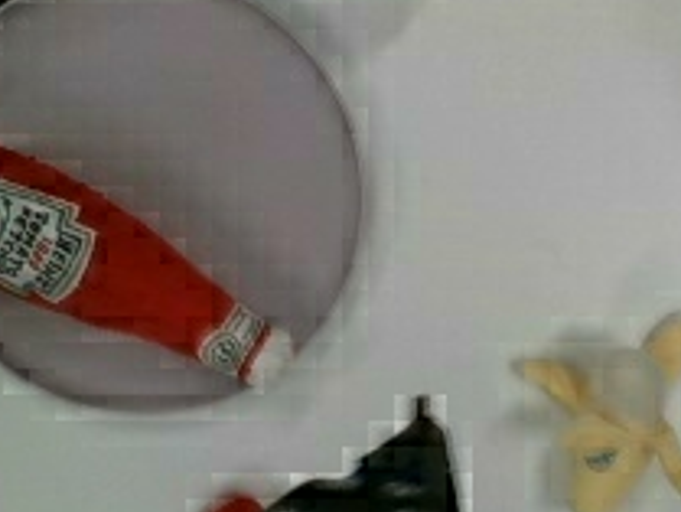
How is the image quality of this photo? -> The photo is blurry and low-resolution, with blocky compression marks.
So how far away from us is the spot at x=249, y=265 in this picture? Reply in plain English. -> The spot at x=249, y=265 is at a depth of 23.0 inches.
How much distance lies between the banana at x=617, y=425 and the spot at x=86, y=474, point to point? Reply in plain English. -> The Euclidean distance from the banana at x=617, y=425 to the spot at x=86, y=474 measures 12.2 inches.
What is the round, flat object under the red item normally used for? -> Holding or serving food.
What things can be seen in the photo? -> A red Heinz ketchup bottle on a round greyish plate, a peeled toy banana, a black object and a bit of something red on a pale surface.
